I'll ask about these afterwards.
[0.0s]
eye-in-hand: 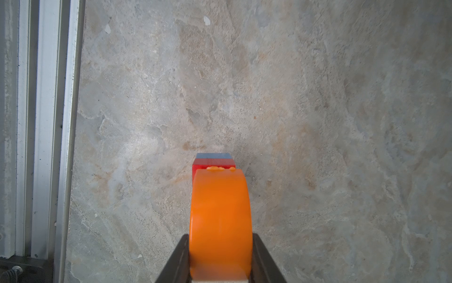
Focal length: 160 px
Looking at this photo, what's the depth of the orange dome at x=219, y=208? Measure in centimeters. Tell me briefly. About 8.2 centimeters.
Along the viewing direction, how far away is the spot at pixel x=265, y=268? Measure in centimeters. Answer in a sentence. The depth is 6.5 centimeters.
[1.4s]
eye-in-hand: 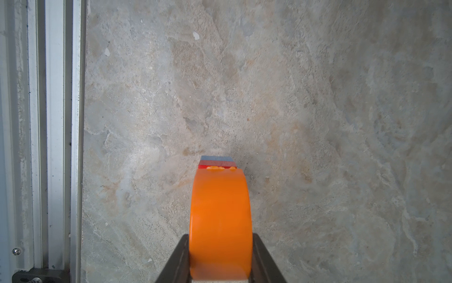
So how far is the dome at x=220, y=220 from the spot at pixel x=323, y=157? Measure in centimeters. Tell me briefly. ~22.7 centimeters
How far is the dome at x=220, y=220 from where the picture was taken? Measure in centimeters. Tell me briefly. Approximately 7.9 centimeters.
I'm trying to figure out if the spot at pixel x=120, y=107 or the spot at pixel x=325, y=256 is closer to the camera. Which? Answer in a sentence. The spot at pixel x=120, y=107 is in front.
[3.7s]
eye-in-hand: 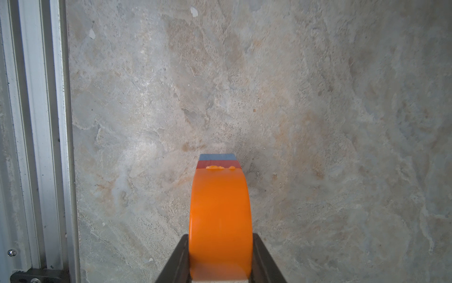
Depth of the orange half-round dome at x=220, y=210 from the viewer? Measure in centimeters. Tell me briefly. Somewhere near 8.1 centimeters.
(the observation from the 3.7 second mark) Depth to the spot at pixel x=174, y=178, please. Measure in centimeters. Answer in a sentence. It's roughly 21.0 centimeters from the lens.
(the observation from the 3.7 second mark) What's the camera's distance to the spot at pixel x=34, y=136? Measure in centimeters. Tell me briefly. Roughly 18.8 centimeters from the viewpoint.
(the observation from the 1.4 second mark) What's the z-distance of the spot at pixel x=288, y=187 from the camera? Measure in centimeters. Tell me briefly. Roughly 24.3 centimeters from the viewpoint.
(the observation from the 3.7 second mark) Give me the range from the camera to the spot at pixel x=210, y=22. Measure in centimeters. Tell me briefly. Estimated at 17.5 centimeters.
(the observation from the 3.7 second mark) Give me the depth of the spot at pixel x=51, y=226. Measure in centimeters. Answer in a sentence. It's roughly 21.4 centimeters from the lens.
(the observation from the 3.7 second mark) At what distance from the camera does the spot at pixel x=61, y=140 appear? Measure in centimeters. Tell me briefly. Around 19.1 centimeters.
